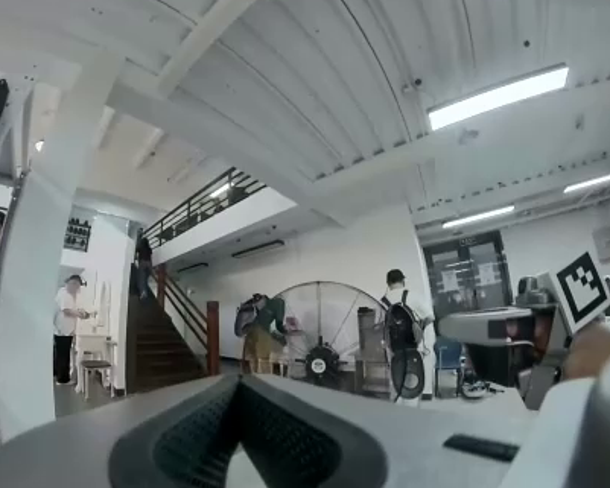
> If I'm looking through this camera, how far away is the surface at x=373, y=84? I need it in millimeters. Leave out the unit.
1711
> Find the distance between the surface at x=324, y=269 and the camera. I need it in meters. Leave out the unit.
4.087
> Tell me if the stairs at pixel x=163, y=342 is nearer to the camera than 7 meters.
Yes.
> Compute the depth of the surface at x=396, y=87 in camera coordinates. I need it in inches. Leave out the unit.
68.7
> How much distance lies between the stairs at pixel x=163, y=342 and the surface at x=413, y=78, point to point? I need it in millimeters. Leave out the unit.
4988
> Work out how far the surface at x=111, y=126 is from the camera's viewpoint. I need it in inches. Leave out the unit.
173.1
